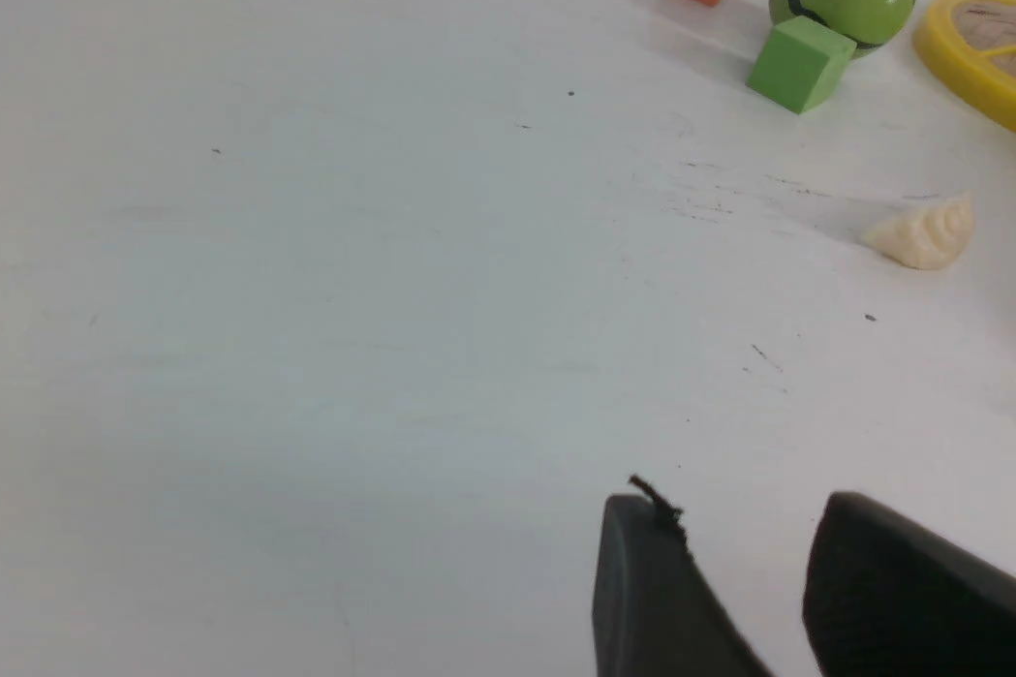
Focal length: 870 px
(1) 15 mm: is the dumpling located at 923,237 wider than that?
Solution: yes
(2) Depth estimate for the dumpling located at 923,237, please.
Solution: 37.8 cm
